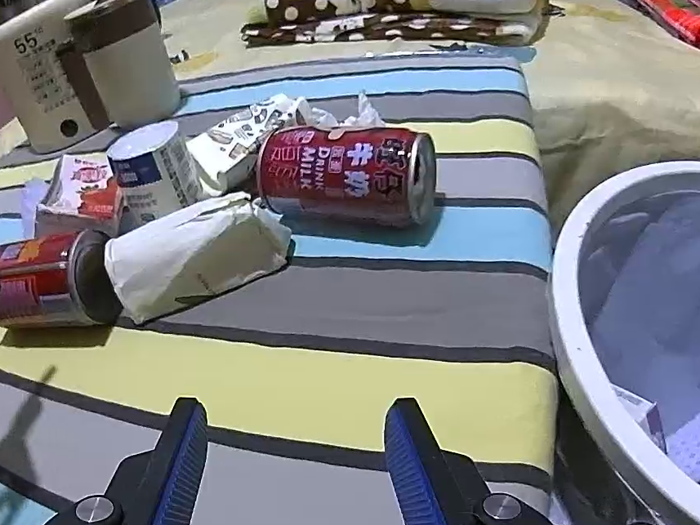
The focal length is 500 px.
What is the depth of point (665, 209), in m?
0.237
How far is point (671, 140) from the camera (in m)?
0.427
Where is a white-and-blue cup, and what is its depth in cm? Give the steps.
Pixel: (157, 172)
Endpoints: (118, 184), (190, 157)
Span in pixels = √((190 − 118)² + (184 − 157)²) = 77 px
Actual span ≈ 4.6 cm
Distance = focal length × actual span / span in pixels = 500 × 4.6 / 77 = 29.9 cm
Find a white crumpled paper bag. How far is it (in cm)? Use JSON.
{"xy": [198, 254], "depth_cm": 23.8}
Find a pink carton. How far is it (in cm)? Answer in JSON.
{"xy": [87, 189], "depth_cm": 30.1}
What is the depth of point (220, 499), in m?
0.172
